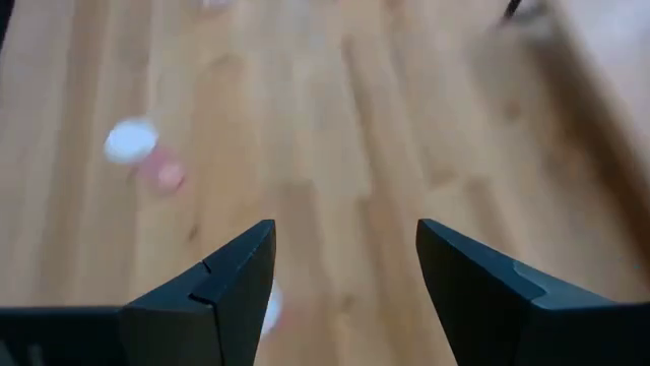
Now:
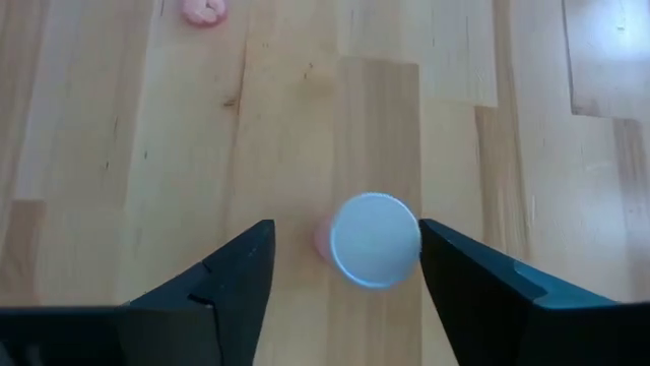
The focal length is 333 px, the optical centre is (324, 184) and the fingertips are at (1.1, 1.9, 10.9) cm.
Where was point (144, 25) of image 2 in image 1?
[135, 198]
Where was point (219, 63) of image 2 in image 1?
[184, 210]
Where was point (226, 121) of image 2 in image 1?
[192, 245]
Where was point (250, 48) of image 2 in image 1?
[202, 196]
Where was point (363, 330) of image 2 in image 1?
out of view
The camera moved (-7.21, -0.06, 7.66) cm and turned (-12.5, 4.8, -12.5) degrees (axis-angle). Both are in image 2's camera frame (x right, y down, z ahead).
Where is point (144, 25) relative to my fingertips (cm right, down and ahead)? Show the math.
Match in image 1: (135, 198)
Lens distortion: small
Corrected for the turn = (135, 198) rotated by (12.5, -4.8, 12.5) degrees = (100, 76)
Parallax in y = 76 - 25 = 51 px
Pixels from centre = 76 - 184 = -108 px
Depth = (focal length · move down - pixels from centre · move ahead) / parallax = (333 · (-0.06) - (-108) · 7.66) / 51 = (-19.98 - (-827.28)) / 51 = 807.3 / 51 = 15.8 cm
Right of the camera ≈ -8.7 cm
Down from the camera ≈ -7.6 cm
Offset = (right, down, depth) - fingertips = (-8.7, -7.6, 15.8) - (1.1, 1.9, 10.9) = (-9.8, -9.5, 4.9) cm
Between the fingers? no
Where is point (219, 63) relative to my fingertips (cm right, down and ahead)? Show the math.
Match in image 1: (184, 210)
Lens distortion: small
Corrected for the turn = (184, 210) rotated by (12.5, -4.8, 12.5) degrees = (153, 101)
Parallax in x = 153 - 219 = -66 px
Pixels from centre = 153 - 324 = -171 px
Depth = (focal length · move right - pixels from centre · move ahead) / parallax = (333 · (-7.21) - (-171) · 7.66) / (-66) = (-2400.93 - (-1309.86)) / (-66) = -1091.07 / (-66) = 16.5 cm
Right of the camera = (x - centre x) · depth / focal length = (219 - 324) · 16.5 / 333 = -5.2 cm
Down from the camera = (y - centre y) · depth / focal length = (63 - 184) · 16.5 / 333 = -6.0 cm
Offset = (right, down, depth) - fingertips = (-5.2, -6.0, 16.5) - (1.1, 1.9, 10.9) = (-6.3, -7.9, 5.6) cm
Between the fingers? no
